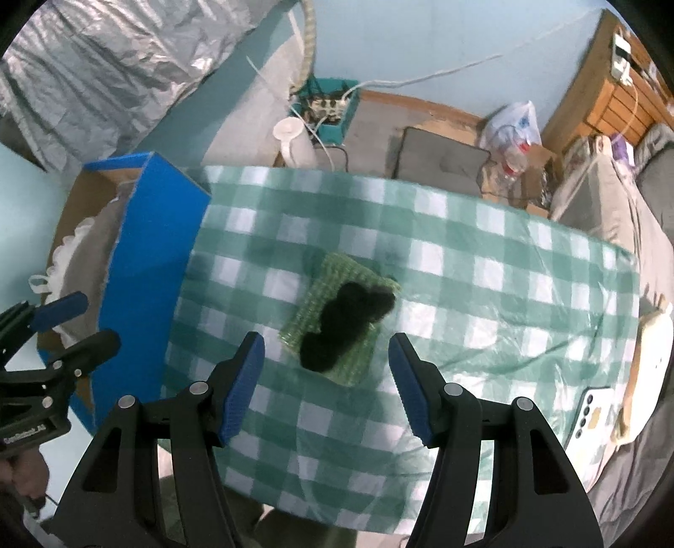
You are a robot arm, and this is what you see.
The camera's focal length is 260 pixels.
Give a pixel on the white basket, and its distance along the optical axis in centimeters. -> I can't answer that: there isn't a white basket in the photo.
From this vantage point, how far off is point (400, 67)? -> Close to 84.7 cm.
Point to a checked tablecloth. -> (485, 270)
